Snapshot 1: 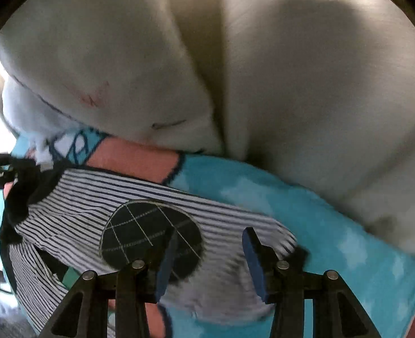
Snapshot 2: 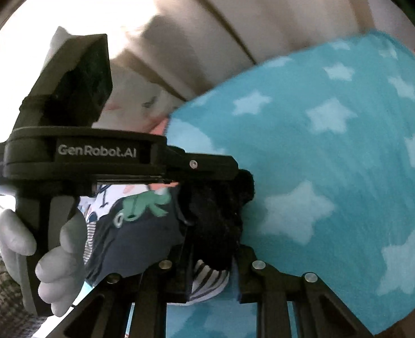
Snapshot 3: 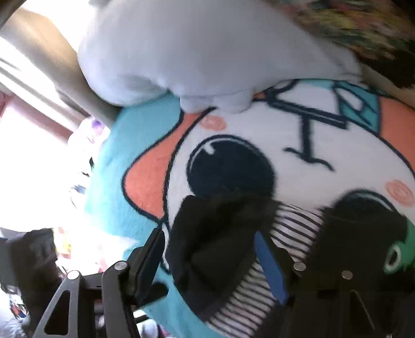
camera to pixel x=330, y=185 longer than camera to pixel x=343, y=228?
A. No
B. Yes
B.
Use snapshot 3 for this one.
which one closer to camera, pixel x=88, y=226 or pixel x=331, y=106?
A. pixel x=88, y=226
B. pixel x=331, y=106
B.
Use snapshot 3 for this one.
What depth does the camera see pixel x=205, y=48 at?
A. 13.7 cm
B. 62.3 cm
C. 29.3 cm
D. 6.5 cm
A.
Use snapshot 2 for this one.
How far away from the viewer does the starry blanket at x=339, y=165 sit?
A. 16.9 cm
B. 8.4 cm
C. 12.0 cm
C.
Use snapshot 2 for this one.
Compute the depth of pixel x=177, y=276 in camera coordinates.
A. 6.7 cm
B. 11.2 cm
A.
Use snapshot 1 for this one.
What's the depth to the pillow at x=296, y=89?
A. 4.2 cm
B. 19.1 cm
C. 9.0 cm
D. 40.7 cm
C.
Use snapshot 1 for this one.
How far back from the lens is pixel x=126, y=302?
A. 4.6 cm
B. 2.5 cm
A.
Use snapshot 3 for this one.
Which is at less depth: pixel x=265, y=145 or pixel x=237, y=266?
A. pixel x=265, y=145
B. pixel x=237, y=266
B.
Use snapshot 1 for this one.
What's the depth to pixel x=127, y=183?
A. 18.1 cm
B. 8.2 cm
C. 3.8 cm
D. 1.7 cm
A.
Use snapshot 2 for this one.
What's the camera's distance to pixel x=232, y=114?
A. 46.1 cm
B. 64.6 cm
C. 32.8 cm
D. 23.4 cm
D.
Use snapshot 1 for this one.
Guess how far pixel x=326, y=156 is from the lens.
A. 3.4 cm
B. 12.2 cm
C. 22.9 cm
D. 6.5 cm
B.
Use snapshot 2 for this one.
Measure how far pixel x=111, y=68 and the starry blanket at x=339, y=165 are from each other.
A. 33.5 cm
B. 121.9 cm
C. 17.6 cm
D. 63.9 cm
A.
